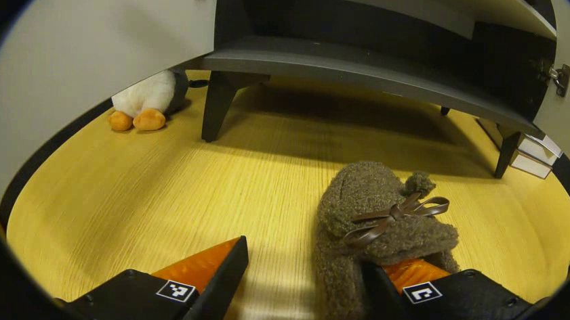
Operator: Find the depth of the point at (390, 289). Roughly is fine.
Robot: 8 cm.
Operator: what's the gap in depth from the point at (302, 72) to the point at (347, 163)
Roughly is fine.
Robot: 9 cm.
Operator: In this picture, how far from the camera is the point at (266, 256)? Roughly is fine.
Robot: 16 cm.
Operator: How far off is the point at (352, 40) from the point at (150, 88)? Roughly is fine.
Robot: 39 cm.
